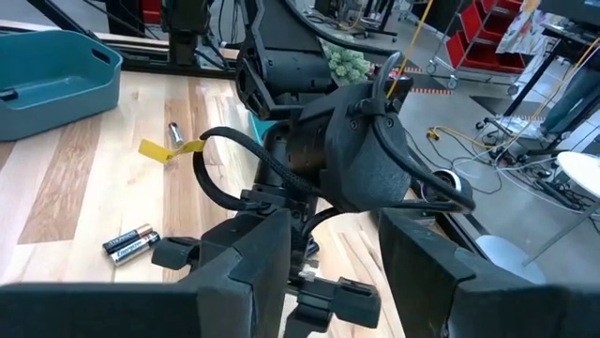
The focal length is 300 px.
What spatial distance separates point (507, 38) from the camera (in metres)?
3.359

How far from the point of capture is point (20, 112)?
1.248 feet

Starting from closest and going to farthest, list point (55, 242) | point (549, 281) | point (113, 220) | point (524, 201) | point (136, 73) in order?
point (55, 242)
point (113, 220)
point (136, 73)
point (549, 281)
point (524, 201)

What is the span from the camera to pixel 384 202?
178mm

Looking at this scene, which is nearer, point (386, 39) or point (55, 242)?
point (55, 242)

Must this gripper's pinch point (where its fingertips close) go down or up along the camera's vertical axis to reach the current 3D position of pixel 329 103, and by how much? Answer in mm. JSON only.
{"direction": "up", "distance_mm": 60}

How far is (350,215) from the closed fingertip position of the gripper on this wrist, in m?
0.356

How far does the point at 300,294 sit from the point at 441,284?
6.72 inches

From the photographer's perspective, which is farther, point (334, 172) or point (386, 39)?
point (386, 39)

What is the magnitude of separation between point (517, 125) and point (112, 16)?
322.5 cm

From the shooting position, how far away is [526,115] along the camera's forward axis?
3.197 m

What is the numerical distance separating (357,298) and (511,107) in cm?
348.5

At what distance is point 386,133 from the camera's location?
17.2cm

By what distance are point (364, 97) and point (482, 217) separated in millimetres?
2211

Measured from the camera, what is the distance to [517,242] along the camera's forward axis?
6.293ft

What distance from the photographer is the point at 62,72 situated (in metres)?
0.519

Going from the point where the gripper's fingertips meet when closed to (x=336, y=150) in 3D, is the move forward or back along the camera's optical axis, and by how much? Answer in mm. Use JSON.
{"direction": "forward", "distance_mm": 60}

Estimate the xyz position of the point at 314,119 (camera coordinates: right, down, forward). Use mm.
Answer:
(7, -34, 202)

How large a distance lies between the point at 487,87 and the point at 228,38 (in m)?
3.725

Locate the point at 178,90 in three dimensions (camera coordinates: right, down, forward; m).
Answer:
(-0.248, -0.157, 0.597)

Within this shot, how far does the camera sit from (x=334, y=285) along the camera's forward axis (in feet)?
0.748

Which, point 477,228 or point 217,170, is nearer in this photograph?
point 217,170

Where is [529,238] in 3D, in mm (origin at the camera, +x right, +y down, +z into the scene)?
(1476, 448, 1980)

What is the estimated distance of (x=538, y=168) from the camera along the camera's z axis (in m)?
2.702

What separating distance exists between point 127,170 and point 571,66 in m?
3.279

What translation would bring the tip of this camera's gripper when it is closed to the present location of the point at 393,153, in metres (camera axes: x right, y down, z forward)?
(0.038, -0.028, 0.057)

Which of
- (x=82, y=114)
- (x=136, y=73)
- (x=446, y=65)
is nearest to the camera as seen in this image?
(x=82, y=114)
